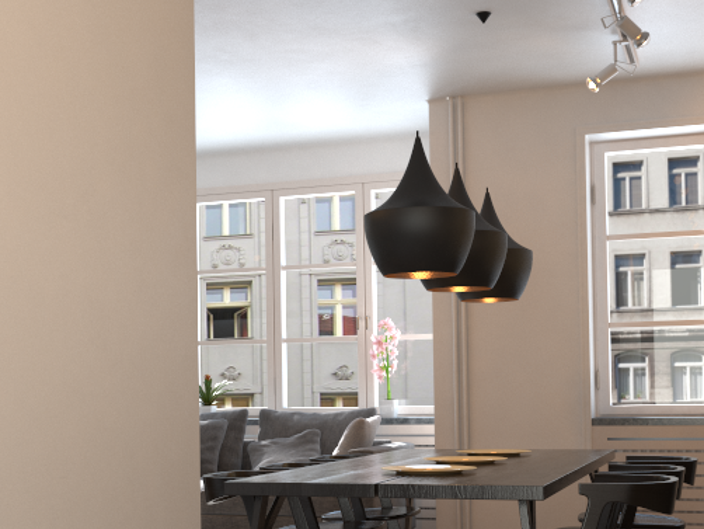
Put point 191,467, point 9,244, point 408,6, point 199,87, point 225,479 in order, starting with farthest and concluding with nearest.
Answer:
point 199,87, point 408,6, point 225,479, point 191,467, point 9,244

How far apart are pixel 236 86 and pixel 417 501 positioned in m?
3.00

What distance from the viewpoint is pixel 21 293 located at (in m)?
1.98

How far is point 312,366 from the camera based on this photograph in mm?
65181

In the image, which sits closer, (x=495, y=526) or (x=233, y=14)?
(x=233, y=14)

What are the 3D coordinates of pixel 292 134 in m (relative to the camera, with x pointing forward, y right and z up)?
(8.72, -0.42, 0.90)

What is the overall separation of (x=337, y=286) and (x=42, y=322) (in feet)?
208

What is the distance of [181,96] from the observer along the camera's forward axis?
8.65ft

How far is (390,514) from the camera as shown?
5778 mm

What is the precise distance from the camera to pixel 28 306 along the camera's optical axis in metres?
2.00

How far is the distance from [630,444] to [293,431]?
218 centimetres

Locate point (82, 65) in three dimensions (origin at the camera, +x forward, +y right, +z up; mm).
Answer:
(2223, -484, 356)

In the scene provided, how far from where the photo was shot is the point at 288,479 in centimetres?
431

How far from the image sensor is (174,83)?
261 cm

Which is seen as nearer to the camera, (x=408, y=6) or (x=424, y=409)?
(x=408, y=6)

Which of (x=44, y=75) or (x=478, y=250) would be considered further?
(x=478, y=250)

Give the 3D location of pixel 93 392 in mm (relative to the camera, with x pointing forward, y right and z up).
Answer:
(2190, -464, -228)

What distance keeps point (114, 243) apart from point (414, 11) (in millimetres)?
3999

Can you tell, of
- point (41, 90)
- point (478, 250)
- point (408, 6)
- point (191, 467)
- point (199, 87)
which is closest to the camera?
point (41, 90)

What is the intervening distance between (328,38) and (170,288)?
4103 millimetres

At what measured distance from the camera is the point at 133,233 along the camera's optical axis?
7.82ft

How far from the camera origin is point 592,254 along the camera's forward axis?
772 cm

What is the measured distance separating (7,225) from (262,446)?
20.5 feet
